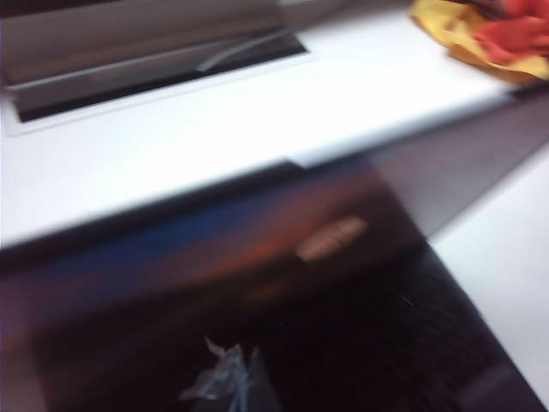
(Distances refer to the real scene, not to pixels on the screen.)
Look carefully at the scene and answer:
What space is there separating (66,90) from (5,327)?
0.40 meters

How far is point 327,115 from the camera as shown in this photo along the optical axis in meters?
0.50

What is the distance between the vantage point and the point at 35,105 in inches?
16.78

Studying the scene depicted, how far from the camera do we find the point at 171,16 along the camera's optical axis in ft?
1.65

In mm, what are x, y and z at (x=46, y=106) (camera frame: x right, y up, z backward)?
(-257, 111, -428)

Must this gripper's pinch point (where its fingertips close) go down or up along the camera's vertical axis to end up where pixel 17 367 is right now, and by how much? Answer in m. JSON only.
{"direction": "down", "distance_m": 0.023}

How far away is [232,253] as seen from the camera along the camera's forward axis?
0.15 m

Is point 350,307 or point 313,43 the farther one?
point 313,43

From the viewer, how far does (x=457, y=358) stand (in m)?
0.35

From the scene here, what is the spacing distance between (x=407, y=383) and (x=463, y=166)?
212mm

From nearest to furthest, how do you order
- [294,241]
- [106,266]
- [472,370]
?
1. [106,266]
2. [294,241]
3. [472,370]

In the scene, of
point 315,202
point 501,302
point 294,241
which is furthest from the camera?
point 501,302

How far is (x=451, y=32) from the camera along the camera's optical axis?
61.5cm

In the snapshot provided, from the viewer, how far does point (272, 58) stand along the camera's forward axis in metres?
0.54

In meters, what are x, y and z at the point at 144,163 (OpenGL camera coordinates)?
(-0.146, 0.046, -0.414)

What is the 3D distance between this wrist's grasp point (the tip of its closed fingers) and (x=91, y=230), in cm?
5.0

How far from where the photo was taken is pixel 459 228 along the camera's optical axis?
1.462ft

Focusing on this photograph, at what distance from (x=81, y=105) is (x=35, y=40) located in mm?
101

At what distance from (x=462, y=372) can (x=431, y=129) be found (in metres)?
0.28

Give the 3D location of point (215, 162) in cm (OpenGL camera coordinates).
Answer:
(-7.3, 4.9, -43.1)

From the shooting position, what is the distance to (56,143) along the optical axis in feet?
1.33

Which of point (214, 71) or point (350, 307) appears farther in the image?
point (214, 71)

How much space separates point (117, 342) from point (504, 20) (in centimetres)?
69.6

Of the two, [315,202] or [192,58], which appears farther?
[192,58]

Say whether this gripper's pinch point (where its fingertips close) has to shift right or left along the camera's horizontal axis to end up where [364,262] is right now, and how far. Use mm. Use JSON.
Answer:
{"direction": "right", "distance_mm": 78}

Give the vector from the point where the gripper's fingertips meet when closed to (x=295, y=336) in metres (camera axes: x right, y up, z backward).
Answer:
(0.021, -0.072, -0.235)

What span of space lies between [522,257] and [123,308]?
44.5cm
